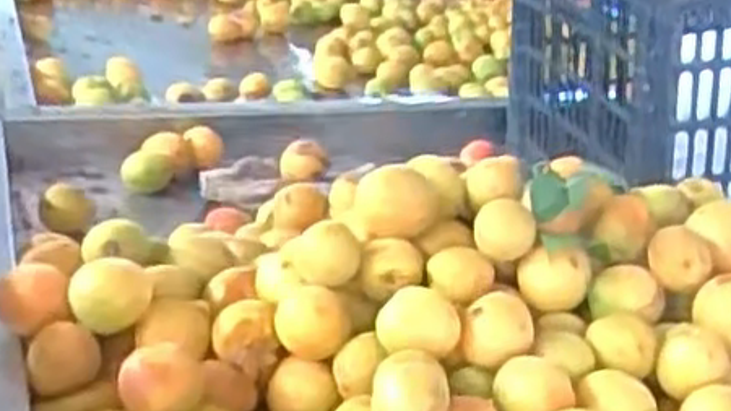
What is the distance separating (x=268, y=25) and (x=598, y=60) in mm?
815

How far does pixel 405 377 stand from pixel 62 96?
0.795 meters

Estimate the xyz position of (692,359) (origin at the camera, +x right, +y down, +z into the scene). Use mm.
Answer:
(197, 94, 651)

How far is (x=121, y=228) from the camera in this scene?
764 mm

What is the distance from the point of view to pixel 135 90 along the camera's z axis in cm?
129.5

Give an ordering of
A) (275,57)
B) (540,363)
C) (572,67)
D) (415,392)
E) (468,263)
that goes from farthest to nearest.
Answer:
(275,57) → (572,67) → (468,263) → (540,363) → (415,392)

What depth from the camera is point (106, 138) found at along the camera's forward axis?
1.165m

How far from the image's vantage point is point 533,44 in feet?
3.966

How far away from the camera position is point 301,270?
2.330ft

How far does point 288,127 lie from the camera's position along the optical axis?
1244 millimetres

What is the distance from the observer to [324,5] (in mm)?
1937

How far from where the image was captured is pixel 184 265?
2.514 ft

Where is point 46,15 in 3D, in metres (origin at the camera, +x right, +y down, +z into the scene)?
(-0.449, -0.271, 1.632)

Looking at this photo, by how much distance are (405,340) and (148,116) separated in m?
0.610

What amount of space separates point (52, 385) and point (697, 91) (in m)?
0.588

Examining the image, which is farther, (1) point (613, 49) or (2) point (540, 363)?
(1) point (613, 49)

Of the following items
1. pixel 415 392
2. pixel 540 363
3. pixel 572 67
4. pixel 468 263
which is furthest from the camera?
pixel 572 67

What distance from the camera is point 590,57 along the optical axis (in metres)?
1.182

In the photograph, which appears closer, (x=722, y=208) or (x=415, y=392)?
(x=415, y=392)

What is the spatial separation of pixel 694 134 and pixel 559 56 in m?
0.267

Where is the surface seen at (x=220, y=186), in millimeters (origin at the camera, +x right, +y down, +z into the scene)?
(-137, -19, 1083)

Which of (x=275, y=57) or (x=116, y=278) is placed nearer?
(x=116, y=278)

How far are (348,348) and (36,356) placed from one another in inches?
7.12
